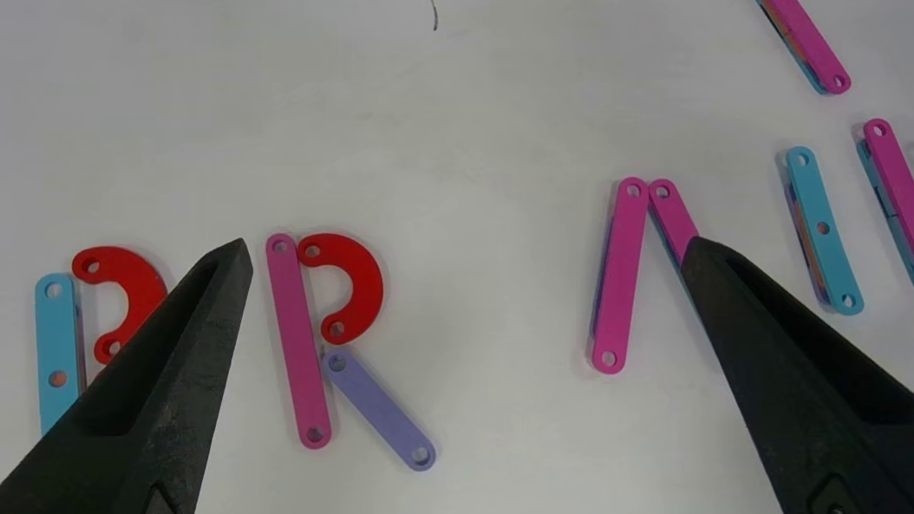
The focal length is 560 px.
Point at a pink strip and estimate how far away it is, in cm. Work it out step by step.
Pixel: (284, 273)
Endpoints: (278, 234), (317, 447)
Size in pixels = √((317 - 278)² + (447 - 234)²) = 217 px
True size ≈ 13.1 cm
Distance from the camera = focal length · true size / size in pixels = 560 · 13.1 / 217 = 33.8 cm
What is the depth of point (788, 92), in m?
0.421
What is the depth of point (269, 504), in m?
0.310
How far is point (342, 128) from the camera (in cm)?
37.7
